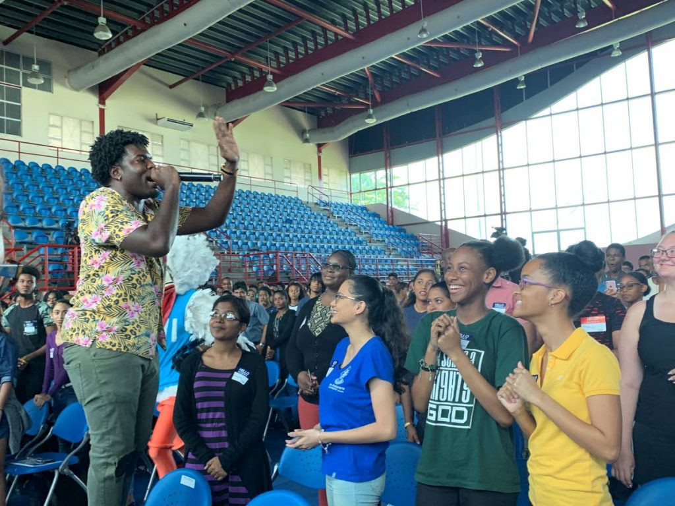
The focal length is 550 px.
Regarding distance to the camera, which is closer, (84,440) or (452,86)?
(84,440)

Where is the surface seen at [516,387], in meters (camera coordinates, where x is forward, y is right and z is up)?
(1.75, 0.57, -0.43)

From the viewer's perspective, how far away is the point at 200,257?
11.1 ft

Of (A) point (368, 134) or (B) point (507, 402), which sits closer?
(B) point (507, 402)

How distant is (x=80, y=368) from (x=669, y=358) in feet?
7.23

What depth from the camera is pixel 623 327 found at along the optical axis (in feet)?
7.83

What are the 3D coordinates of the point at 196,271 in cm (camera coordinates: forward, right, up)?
(334, -86, -11)

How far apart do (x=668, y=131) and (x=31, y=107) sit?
18.1 metres

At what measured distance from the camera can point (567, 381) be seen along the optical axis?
1.82 m

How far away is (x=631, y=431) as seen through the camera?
2285 mm

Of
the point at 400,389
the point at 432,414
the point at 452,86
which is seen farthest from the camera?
the point at 452,86

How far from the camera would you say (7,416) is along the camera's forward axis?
343 centimetres

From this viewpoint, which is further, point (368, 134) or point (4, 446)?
point (368, 134)

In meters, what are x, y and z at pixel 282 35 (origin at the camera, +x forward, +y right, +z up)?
(15.17, -1.52, 6.00)

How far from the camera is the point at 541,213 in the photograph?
19.1 meters

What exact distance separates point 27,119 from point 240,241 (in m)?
6.09

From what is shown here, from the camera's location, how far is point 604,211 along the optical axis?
17969 mm

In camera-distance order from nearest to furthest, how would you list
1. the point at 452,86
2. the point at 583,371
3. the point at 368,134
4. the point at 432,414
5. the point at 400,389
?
the point at 583,371 → the point at 432,414 → the point at 400,389 → the point at 452,86 → the point at 368,134

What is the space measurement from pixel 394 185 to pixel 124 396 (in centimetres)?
2130

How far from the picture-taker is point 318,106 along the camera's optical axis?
1919cm

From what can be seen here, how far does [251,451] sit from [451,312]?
1.26 metres

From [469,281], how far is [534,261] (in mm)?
284

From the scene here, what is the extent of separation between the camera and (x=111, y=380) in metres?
1.79
